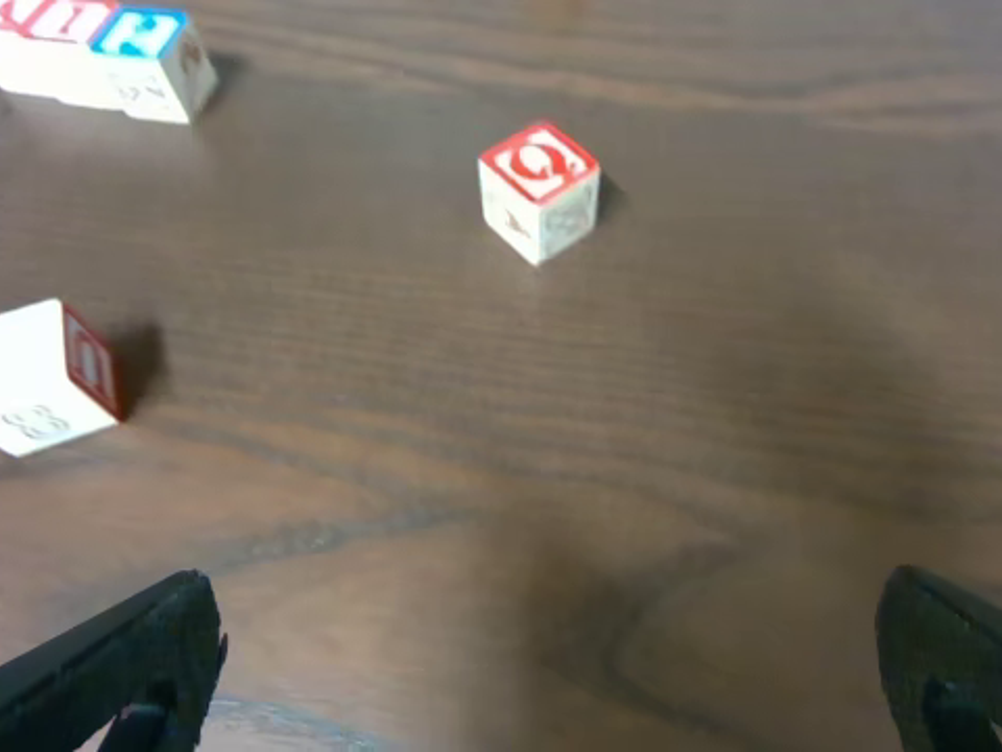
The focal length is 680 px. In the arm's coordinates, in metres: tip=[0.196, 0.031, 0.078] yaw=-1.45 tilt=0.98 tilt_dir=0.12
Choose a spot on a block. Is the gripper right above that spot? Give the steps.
Block: pixel (28, 362)
Spot straight below the gripper: (542, 698)
Gap right in the image ≈ -0.144 m
Gap up in the image ≈ 0.081 m
Image right, in the arm's axes = (cos(yaw), sin(yaw)) = (cos(-1.45), sin(-1.45)) = (0.121, -0.993)
Image up, in the arm's axes = (-sin(yaw), cos(yaw)) = (0.993, 0.121)
Move = gap right × image right + gap up × image up = -0.144 × (0.121, -0.993) + 0.081 × (0.993, 0.121) = (0.063, 0.153) m
New position = tip + move = (0.196, 0.031) + (0.063, 0.153) = (0.259, 0.184) m
Distance to move = √(0.063² + 0.153²) = 0.165 m
Lined up (within 0.02 m)? 0.165 ≥ 0.02, so no
